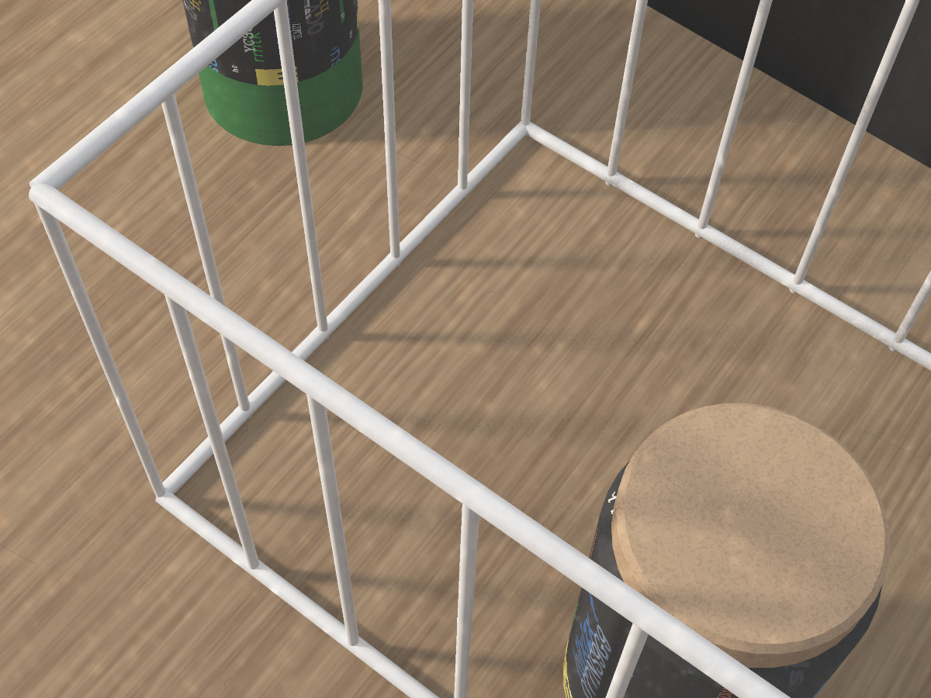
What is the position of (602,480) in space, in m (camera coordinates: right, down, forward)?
(0.054, 0.052, 0.518)

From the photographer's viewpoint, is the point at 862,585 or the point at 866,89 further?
the point at 866,89

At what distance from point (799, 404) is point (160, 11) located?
14.30 inches

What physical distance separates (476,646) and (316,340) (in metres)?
0.14

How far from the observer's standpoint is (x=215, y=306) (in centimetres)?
32.7

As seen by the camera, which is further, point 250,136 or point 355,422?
point 250,136

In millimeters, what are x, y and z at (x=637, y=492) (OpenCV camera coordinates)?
(47, 39, 358)

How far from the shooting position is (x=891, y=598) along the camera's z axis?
19.47 inches

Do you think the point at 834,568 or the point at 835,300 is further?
the point at 835,300

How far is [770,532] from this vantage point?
1.158ft

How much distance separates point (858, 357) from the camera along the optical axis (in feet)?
1.81

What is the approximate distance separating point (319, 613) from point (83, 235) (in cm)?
19.3

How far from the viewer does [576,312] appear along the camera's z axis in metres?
0.56

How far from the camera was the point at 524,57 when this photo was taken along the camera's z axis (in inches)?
25.17

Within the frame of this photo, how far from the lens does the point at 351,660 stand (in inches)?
18.81

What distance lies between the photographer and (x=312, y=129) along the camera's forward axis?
0.60 m

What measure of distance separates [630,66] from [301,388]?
0.888ft
